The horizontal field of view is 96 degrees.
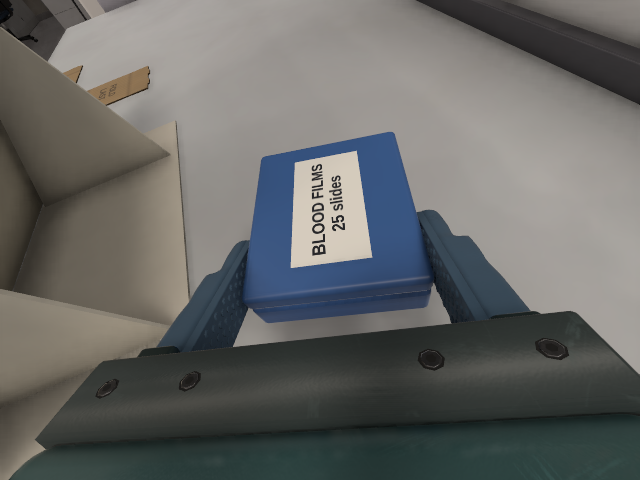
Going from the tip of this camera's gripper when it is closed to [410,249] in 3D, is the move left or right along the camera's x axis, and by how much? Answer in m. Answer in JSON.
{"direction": "right", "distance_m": 0.030}

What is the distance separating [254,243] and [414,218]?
0.076 meters

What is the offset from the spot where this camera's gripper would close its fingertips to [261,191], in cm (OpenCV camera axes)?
(-4.0, -2.8, 1.0)

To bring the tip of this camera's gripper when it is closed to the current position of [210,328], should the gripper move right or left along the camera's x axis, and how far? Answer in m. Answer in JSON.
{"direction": "left", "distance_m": 0.046}

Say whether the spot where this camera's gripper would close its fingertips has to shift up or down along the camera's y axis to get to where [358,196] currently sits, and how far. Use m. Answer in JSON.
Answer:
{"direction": "up", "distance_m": 0.023}

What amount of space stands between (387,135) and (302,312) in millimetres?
108

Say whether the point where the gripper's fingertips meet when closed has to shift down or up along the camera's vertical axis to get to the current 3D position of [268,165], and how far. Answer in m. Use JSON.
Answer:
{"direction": "up", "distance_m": 0.046}

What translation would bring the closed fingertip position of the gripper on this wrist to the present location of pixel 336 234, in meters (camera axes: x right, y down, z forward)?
(0.000, -0.004, -0.018)

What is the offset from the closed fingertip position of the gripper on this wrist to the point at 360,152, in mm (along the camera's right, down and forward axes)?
(15, -50, 10)

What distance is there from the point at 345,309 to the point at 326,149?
9.2 centimetres

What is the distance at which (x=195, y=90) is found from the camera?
1.588 ft

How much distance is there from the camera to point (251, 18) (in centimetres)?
62.0

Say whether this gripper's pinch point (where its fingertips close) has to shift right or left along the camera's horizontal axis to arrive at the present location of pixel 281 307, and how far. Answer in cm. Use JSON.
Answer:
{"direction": "left", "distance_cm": 2.5}

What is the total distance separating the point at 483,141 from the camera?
282 mm

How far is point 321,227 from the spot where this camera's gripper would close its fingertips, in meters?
0.017

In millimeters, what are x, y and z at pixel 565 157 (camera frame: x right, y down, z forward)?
(211, -71, 251)

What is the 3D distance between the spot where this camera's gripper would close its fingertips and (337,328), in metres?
0.086

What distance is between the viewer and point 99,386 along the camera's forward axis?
0.221 feet

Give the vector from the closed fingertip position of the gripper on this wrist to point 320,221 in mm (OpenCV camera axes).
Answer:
(-7, -10, -12)

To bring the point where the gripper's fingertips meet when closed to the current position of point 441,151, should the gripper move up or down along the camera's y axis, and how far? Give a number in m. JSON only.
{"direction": "up", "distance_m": 0.088}
